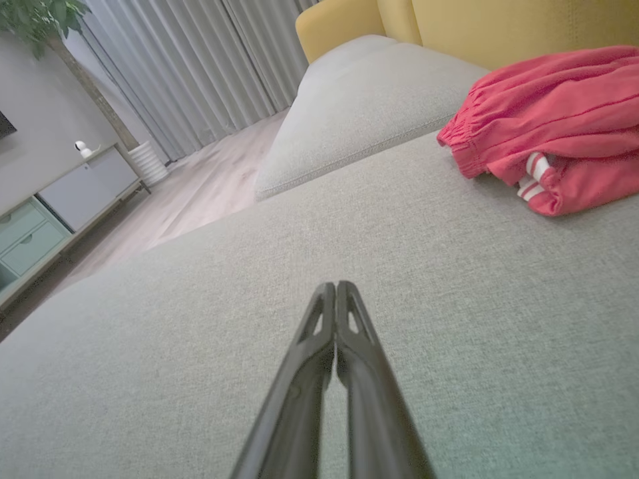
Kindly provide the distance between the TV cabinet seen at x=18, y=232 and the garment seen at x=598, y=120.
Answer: ~8.4 feet
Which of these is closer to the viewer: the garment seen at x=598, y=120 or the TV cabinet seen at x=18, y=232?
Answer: the garment
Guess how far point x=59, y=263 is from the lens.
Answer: ~7.8 feet
